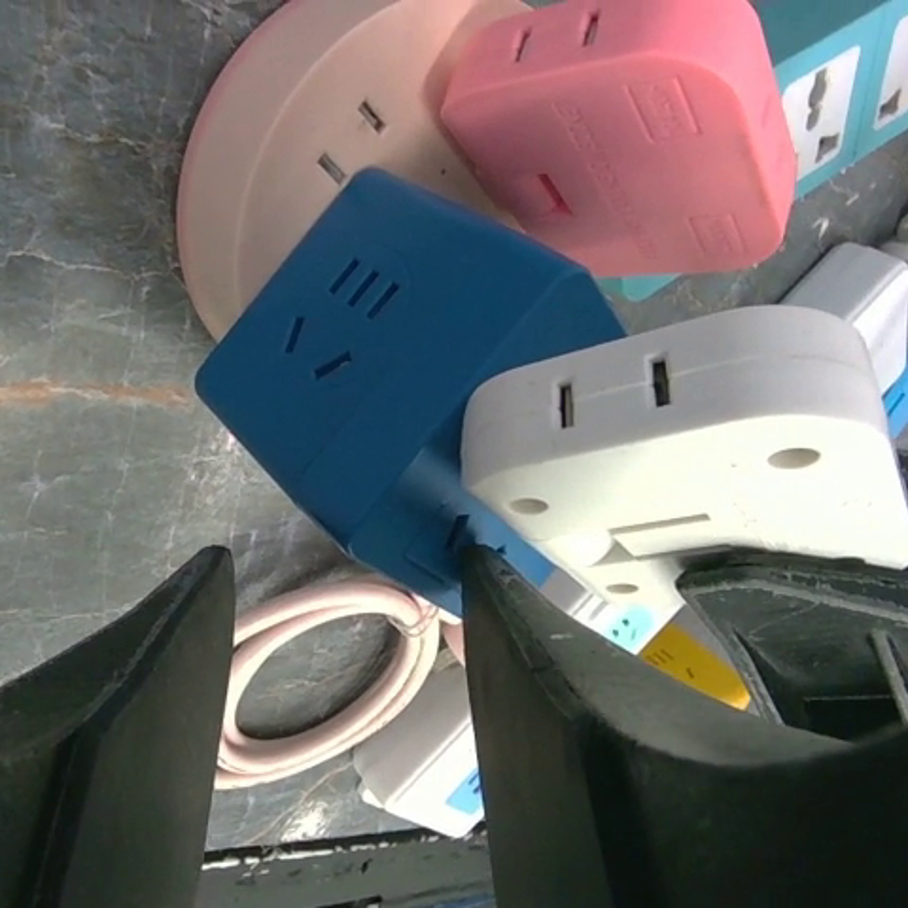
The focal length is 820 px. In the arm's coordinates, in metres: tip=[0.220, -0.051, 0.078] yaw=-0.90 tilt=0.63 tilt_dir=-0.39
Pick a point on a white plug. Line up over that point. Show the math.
White plug: at (855, 284)
Spot straight below the gripper: (181, 389)
Gap right in the image ≈ 0.273 m
Gap up in the image ≈ -0.025 m (measured in the arm's xy plane; from this camera angle, the point appears above the landing spot)
Image right, in the arm's axes = (cos(yaw), sin(yaw)) = (cos(-0.90), sin(-0.90)) = (0.622, -0.783)
Image up, in the arm's axes = (-sin(yaw), cos(yaw)) = (0.783, 0.622)
Move = gap right · image right + gap up · image up = 0.273 · (0.622, -0.783) + (-0.025) · (0.783, 0.622) = (0.150, -0.229) m
Target = tip + move = (0.220, -0.051) + (0.150, -0.229) = (0.370, -0.280) m
Length of the move = √(0.150² + (-0.229)²) = 0.274 m
Lined up already (within 0.02 m)? 0.274 ≥ 0.02, so no
